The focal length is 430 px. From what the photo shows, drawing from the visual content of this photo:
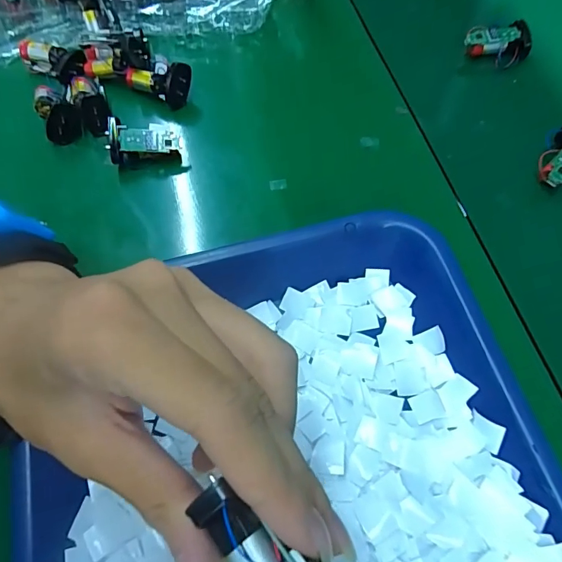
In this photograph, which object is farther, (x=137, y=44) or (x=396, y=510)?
(x=137, y=44)

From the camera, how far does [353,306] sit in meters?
0.267

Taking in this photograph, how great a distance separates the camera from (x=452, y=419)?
231 mm

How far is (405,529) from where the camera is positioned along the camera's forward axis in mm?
199

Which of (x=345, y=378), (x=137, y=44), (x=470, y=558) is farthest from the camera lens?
(x=137, y=44)

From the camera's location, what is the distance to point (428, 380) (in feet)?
0.794

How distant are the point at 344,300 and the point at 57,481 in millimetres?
183

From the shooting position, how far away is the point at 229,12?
14.97 inches

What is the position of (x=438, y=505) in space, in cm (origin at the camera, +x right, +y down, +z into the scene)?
(7.5, 10.7, 20.4)

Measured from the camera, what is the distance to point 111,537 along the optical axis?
0.687 feet

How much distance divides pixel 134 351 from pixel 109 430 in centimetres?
4.1

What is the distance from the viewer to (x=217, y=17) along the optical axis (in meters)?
0.381

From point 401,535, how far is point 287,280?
0.484ft

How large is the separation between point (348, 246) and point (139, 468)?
0.180 m

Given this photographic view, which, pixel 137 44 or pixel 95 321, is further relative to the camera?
pixel 137 44

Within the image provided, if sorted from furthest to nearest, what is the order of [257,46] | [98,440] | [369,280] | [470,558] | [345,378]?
[257,46], [369,280], [345,378], [470,558], [98,440]

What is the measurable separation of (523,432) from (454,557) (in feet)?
0.217

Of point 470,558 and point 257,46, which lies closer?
point 470,558

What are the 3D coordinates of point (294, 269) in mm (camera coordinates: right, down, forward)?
(8, -7, 268)

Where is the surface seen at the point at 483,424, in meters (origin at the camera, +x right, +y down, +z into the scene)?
(0.104, 0.074, 0.221)

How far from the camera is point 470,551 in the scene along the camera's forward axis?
7.67 inches

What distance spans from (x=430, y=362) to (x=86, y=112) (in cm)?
29.9

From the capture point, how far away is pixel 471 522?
199 millimetres
